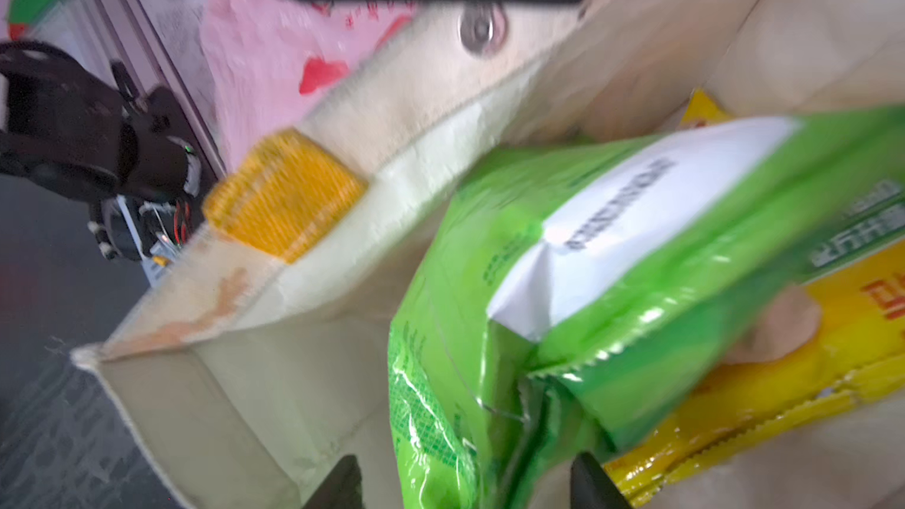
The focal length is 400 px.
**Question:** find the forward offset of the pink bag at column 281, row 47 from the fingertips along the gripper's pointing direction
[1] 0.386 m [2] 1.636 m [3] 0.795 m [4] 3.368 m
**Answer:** [1]

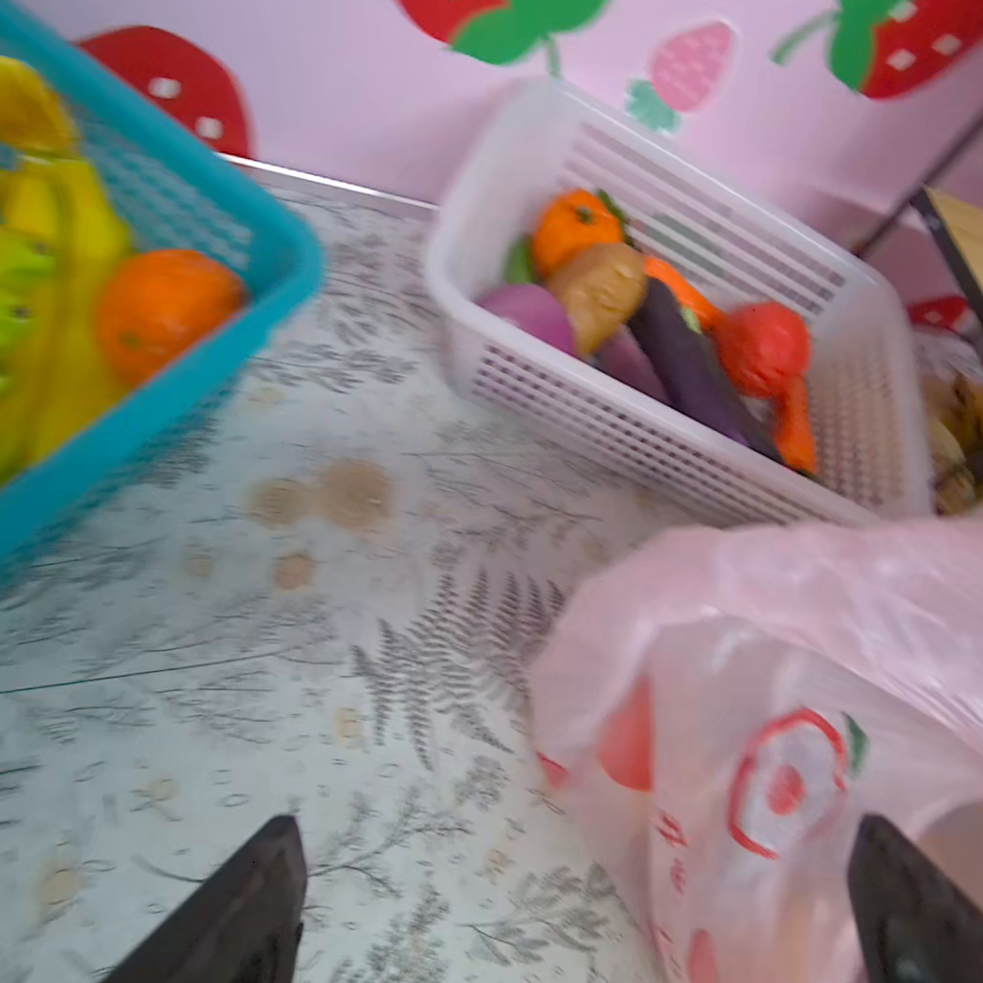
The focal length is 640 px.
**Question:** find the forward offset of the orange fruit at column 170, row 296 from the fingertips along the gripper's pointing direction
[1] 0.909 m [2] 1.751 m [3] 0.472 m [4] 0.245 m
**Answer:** [4]

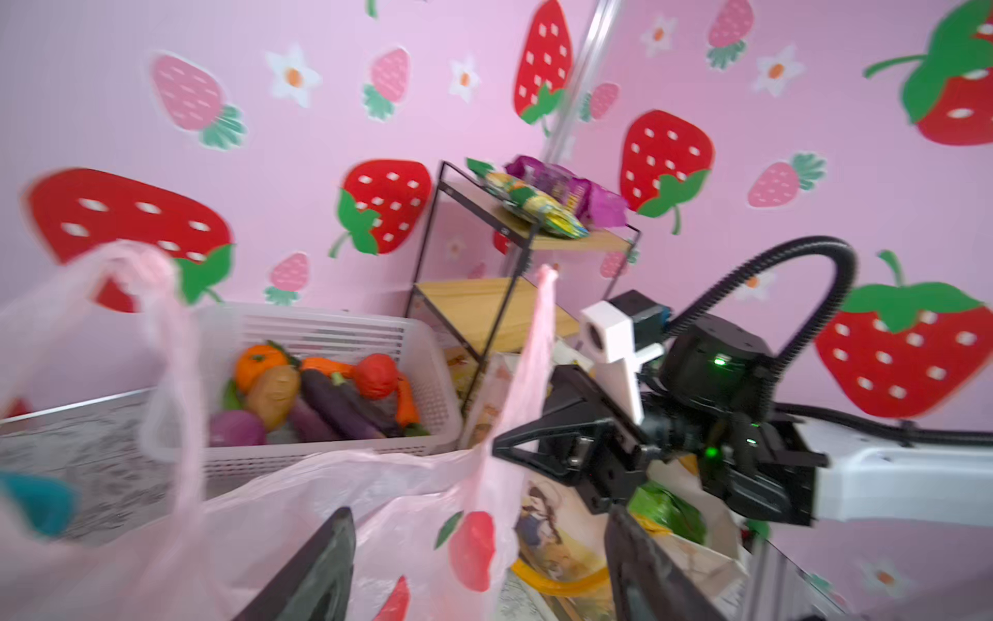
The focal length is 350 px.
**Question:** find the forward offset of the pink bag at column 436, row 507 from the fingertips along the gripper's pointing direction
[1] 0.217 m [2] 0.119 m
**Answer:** [2]

